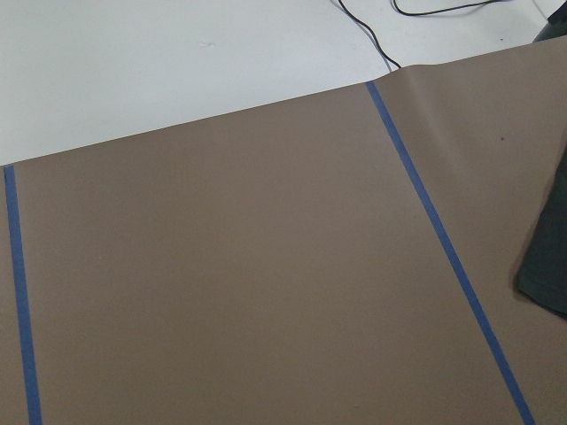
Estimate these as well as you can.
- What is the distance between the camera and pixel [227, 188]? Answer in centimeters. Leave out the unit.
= 42.5
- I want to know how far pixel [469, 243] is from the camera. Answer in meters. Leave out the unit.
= 0.420
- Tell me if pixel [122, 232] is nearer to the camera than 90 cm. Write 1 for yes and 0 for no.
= 1
